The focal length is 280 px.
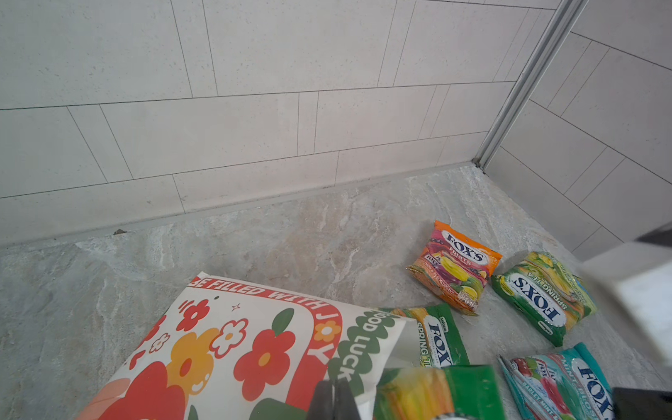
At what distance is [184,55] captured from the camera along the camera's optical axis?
40.0 centimetres

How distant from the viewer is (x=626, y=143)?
56.4 cm

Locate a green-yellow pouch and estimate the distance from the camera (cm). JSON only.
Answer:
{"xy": [541, 300], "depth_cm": 47.9}

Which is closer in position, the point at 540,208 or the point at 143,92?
the point at 143,92

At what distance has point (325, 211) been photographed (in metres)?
0.58

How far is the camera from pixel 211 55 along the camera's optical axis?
1.362ft

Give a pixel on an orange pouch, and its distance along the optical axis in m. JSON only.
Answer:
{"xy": [454, 267], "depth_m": 0.512}

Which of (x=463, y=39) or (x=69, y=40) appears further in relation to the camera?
(x=463, y=39)

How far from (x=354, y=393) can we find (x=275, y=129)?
49.3cm

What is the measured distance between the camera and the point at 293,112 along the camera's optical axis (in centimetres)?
52.1

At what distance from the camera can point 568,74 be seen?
632 mm

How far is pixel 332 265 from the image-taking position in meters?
0.49

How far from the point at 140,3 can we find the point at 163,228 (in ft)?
1.02

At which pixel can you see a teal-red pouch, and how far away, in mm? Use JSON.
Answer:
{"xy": [562, 395], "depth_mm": 378}

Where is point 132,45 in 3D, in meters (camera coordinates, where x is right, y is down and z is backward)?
(-0.263, -0.197, -0.371)

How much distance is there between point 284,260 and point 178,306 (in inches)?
12.35

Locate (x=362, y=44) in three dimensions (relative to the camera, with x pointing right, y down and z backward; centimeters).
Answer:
(4.4, -26.1, -49.8)

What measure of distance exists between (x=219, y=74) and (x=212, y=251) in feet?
0.87

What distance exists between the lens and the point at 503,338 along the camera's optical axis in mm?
446

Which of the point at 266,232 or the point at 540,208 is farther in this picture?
the point at 540,208
